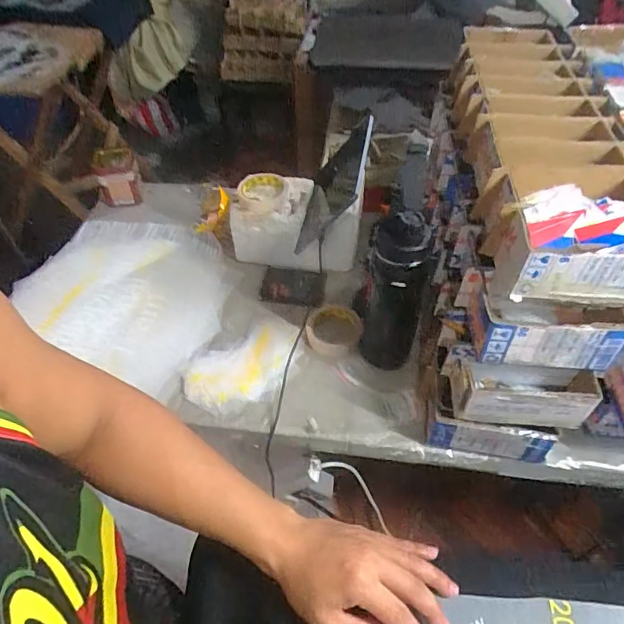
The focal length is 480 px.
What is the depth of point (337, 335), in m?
0.788
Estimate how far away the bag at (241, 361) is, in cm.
76.3
